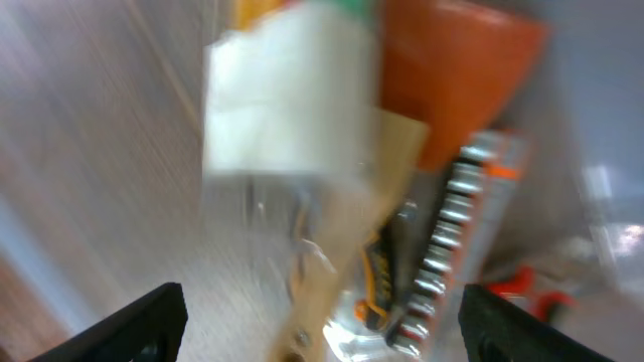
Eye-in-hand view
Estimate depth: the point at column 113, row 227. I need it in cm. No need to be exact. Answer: About 21cm from the camera.
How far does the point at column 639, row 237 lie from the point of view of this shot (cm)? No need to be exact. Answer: I'd estimate 15cm.
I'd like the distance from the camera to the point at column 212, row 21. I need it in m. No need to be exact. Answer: The camera is 0.16m from the point at column 212, row 21.
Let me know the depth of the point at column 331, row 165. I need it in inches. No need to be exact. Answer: Somewhere near 5in.
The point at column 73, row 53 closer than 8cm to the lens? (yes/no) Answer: No.
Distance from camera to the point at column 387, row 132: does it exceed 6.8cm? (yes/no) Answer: Yes.
